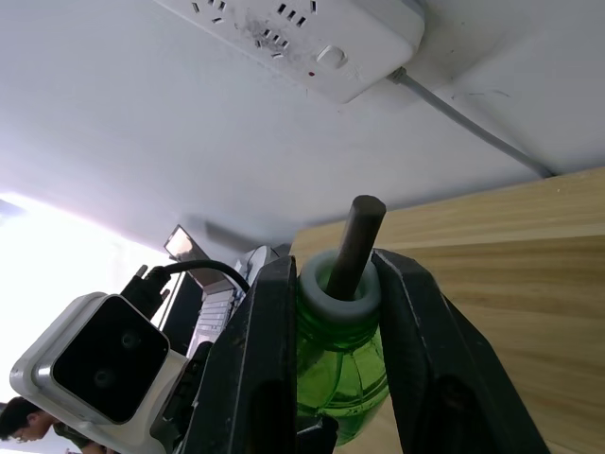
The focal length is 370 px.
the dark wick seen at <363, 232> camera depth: 7.6 cm
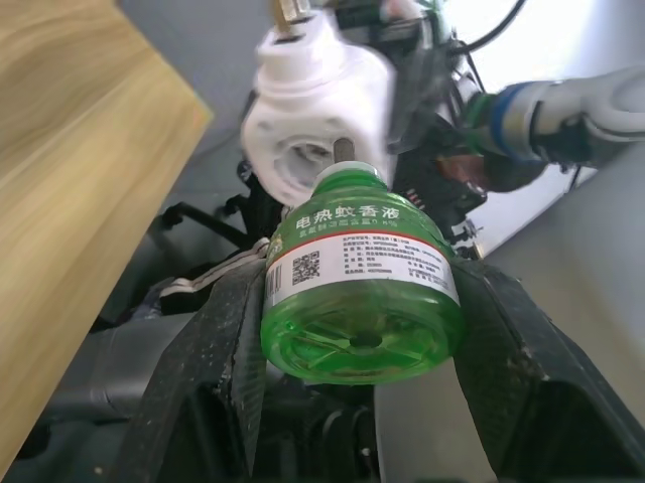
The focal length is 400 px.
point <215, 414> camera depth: 6.0 cm
